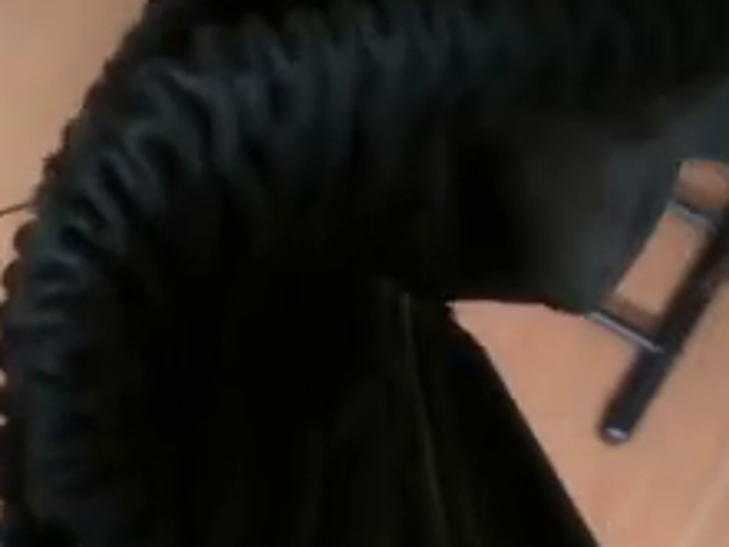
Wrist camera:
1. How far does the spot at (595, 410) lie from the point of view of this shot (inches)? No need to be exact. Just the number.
49
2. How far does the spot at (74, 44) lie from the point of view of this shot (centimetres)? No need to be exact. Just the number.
135
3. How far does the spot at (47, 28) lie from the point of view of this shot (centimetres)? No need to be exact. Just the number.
136
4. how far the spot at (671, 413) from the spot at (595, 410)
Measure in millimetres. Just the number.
86
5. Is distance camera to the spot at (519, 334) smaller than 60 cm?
no
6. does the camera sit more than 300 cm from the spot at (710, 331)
no
